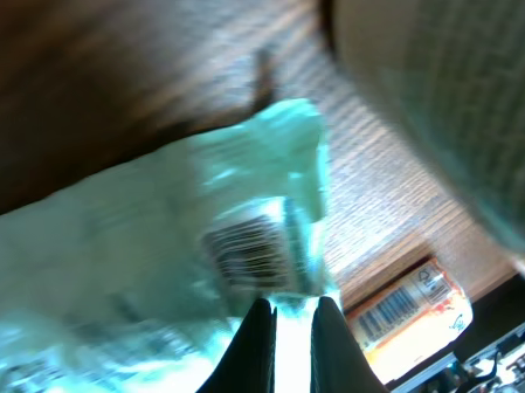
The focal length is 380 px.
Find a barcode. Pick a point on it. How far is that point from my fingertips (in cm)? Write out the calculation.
Where the fingertips would meet: pixel (285, 317), depth ≈ 9.5 cm
Barcode: pixel (398, 307), depth ≈ 16.5 cm
Forward = object depth - fingertip depth = 16.5 - 9.5 = 7.0 cm
Right of the fingertips ≈ 4.8 cm
Down from the fingertips ≈ 2.0 cm
Distance = √(forward² + right² + down²) = √(7.0² + 4.8² + 2.0²) = 8.7 cm
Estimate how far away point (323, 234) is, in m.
0.111
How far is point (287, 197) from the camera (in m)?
0.078
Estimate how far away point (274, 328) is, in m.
0.079
